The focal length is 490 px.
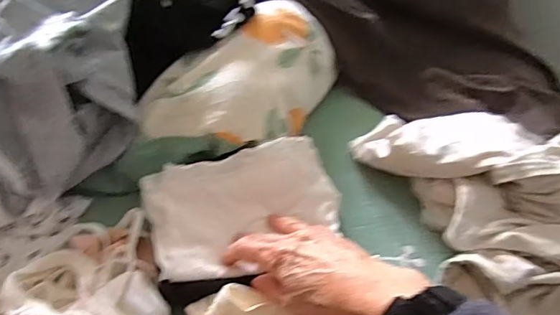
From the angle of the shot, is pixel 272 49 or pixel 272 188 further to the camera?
pixel 272 49

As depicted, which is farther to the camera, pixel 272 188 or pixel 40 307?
pixel 272 188

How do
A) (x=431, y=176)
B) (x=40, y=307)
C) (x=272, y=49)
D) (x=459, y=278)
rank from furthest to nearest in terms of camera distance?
(x=272, y=49), (x=431, y=176), (x=459, y=278), (x=40, y=307)

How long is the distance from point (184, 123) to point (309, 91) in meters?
0.165

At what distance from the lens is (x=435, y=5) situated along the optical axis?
2.213ft

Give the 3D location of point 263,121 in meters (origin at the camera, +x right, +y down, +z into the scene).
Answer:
(-0.019, -0.035, 0.494)

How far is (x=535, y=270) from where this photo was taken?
42.5 cm

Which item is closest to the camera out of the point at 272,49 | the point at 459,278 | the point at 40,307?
the point at 40,307

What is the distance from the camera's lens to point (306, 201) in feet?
1.560

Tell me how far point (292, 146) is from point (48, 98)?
9.11 inches

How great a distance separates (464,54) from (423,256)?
329 millimetres

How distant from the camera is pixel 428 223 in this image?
490 mm

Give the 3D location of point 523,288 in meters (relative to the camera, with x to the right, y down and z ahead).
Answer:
(0.199, 0.110, 0.425)

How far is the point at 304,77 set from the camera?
1.832ft

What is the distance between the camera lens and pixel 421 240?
48.2cm

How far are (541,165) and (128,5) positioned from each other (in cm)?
40.7

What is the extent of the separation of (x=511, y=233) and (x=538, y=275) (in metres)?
0.040

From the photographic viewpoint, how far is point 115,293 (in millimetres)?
375

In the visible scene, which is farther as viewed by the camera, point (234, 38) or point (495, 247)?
point (234, 38)

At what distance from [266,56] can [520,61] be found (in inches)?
14.35

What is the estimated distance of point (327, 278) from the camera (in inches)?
13.29

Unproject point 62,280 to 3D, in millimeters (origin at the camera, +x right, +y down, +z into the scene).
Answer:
(-195, 110, 410)

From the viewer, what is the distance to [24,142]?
442mm
